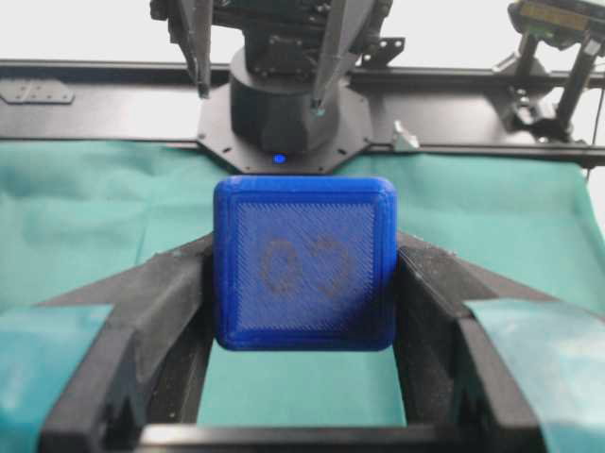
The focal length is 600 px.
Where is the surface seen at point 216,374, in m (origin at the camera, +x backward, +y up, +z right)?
(-0.487, -0.123, -0.061)

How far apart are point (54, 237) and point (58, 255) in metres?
0.025

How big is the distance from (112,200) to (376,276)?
0.529 meters

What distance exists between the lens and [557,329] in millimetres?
94

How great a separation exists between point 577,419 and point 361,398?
0.403 metres

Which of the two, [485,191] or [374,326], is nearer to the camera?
[374,326]

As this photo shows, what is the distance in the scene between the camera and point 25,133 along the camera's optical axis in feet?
2.325

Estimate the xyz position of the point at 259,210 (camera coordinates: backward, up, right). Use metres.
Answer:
(-0.139, 0.003, -0.008)

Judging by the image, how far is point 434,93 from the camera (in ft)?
2.575

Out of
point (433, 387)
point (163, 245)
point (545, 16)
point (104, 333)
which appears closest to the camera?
point (104, 333)

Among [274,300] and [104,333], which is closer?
[104,333]

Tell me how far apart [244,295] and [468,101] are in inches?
27.55

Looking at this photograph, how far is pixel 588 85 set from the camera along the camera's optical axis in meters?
0.805

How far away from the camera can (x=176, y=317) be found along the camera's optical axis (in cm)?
11.9

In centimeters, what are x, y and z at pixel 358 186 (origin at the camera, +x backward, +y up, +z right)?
(-13.9, 0.8, 1.5)

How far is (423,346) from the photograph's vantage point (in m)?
0.132

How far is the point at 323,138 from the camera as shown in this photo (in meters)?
0.663

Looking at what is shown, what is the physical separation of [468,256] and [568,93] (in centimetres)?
28.0

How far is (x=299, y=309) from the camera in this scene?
0.459 ft

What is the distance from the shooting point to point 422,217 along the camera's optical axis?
0.620 m

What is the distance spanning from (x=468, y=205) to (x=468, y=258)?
0.074 metres

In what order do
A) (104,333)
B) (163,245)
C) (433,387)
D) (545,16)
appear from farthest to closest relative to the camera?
(163,245) → (545,16) → (433,387) → (104,333)

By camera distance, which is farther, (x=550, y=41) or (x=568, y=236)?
(x=568, y=236)
